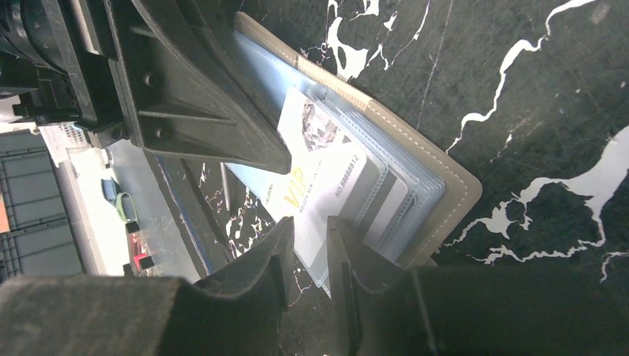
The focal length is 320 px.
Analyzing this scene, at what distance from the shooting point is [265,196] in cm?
19.6

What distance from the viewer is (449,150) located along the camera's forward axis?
117mm

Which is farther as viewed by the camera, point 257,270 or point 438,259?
point 438,259

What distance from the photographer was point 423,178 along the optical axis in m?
0.12

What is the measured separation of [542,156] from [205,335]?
10.1 centimetres

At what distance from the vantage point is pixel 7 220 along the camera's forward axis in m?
2.05

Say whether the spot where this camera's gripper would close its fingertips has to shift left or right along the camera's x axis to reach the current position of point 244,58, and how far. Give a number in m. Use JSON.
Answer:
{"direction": "left", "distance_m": 0.035}

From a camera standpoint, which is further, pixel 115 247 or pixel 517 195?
pixel 115 247

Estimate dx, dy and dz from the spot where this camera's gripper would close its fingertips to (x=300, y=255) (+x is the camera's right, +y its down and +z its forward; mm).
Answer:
(-7, 23, 32)

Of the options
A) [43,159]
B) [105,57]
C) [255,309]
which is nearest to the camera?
[255,309]

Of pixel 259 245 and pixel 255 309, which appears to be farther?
pixel 259 245

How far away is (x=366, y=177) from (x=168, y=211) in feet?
1.49

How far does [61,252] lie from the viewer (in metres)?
2.07

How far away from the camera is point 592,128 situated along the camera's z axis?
0.276ft

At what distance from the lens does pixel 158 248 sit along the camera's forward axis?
67.6 cm

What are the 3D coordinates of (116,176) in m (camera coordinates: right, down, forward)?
(-0.568, -0.015, 0.914)

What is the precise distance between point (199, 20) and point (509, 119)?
140 millimetres

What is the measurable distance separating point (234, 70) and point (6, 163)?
2969mm

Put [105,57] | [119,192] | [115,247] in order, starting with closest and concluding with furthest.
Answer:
1. [105,57]
2. [119,192]
3. [115,247]

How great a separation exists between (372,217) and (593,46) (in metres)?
0.09

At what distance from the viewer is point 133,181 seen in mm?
714

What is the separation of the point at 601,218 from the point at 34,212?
9.315 ft

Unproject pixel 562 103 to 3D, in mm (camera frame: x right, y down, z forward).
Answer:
(68, -21, 87)

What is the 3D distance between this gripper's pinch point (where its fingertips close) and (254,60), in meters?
0.09

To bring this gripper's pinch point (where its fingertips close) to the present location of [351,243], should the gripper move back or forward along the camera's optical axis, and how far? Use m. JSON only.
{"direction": "back", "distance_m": 0.044}

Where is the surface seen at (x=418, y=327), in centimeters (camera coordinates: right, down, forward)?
(1.3, 1.8, 4.0)

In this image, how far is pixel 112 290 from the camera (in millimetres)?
33
